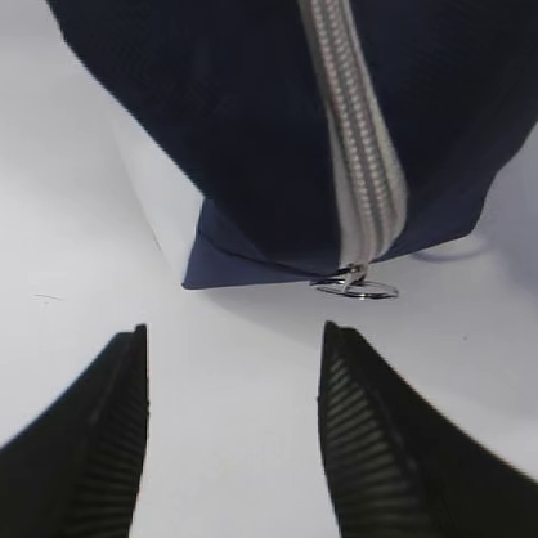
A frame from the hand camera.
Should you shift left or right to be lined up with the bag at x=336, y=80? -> My answer: right.
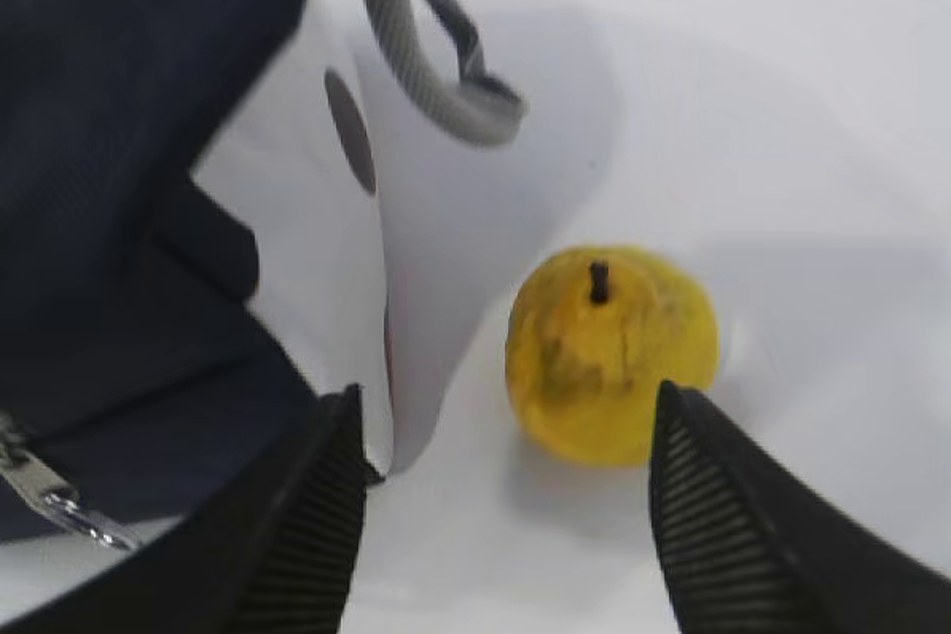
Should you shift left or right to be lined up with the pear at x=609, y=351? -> My answer: right.
